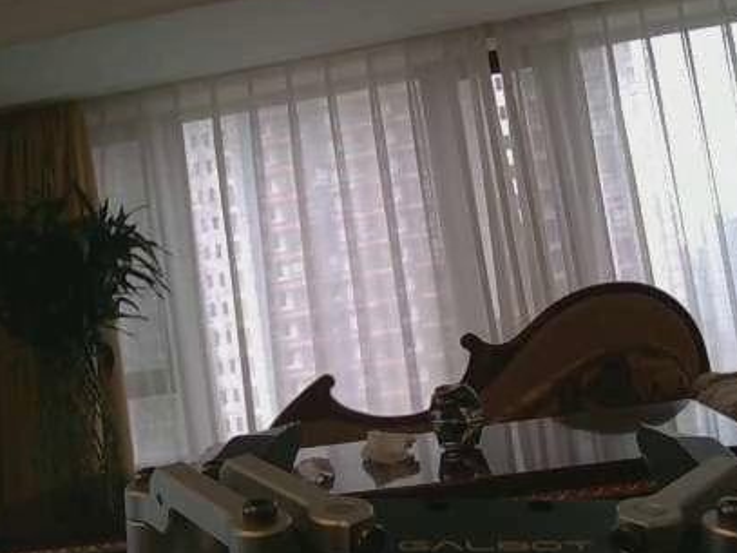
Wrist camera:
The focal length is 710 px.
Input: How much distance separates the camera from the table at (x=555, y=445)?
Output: Approx. 39.4 inches
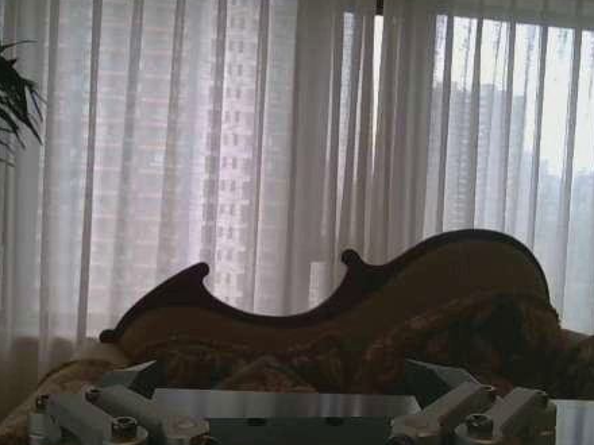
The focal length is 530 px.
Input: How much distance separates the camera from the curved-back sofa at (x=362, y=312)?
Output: Approx. 77.1 inches
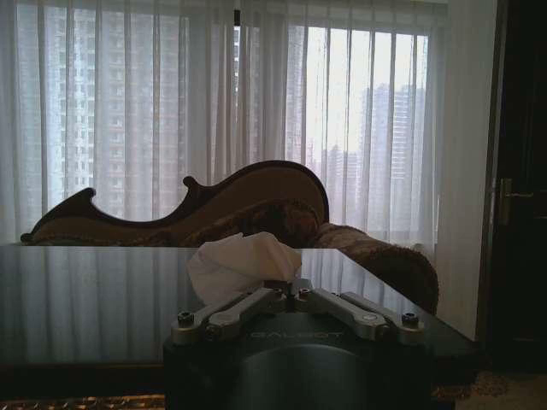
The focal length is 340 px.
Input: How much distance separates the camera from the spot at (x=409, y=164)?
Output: Approx. 102.8 inches
